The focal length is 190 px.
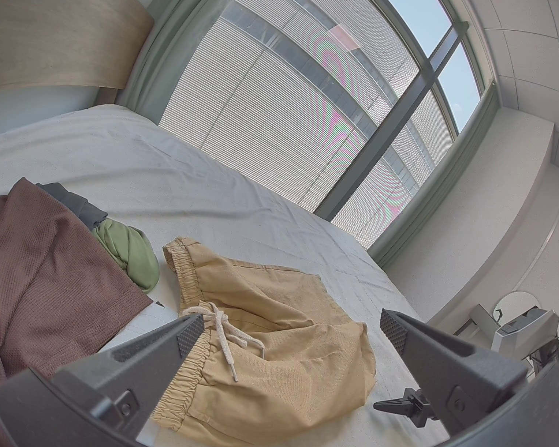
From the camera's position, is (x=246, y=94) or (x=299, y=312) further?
(x=246, y=94)

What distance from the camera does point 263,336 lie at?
0.847 ft

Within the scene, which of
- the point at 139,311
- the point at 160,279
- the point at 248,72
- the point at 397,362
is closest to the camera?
the point at 139,311

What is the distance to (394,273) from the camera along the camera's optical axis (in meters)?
1.85

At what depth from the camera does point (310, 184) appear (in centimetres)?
144.0

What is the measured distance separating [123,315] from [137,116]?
1.00 meters

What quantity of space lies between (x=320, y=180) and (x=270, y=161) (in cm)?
44.2

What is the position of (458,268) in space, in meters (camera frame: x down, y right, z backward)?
(0.443, 1.714, -1.353)

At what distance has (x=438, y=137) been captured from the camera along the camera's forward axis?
4.741 ft

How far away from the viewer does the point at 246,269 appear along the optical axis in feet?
1.40

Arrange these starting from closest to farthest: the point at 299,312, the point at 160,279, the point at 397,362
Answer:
the point at 160,279 → the point at 299,312 → the point at 397,362

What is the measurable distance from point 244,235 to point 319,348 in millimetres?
355

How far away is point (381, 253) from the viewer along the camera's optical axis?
1.78m

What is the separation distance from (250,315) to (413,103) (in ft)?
5.83

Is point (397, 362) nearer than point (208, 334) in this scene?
No

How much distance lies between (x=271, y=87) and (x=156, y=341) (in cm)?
127.6

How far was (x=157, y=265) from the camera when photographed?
0.26 metres

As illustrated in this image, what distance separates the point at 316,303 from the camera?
0.47 meters

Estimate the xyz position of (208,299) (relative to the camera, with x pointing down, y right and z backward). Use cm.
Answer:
(11.5, -10.7, -26.7)

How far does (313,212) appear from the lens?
1.58m

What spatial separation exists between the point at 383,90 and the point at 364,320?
1590mm

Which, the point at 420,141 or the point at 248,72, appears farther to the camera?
the point at 420,141

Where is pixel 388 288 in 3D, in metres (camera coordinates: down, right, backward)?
(0.394, 0.645, -0.998)
